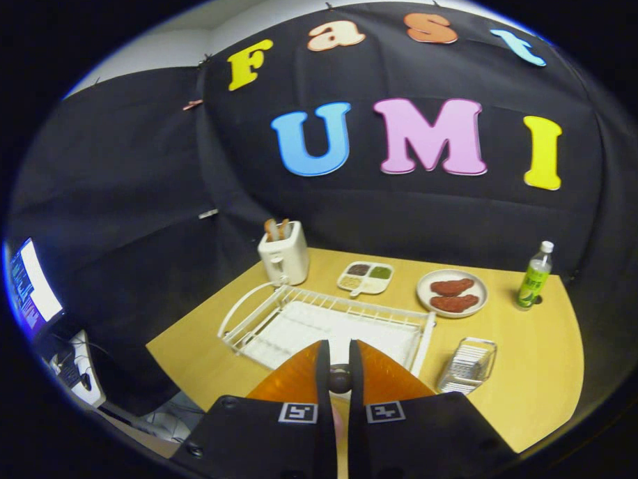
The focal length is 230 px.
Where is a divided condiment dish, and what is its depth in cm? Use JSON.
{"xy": [366, 277], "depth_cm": 70.7}
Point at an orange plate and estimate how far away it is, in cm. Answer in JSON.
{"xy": [288, 383], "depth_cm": 8.6}
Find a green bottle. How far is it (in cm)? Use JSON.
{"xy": [535, 275], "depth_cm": 38.6}
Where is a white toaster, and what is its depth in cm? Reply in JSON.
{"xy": [284, 257], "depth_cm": 65.4}
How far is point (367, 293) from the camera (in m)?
0.64
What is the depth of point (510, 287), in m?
0.53
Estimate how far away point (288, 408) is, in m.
0.06
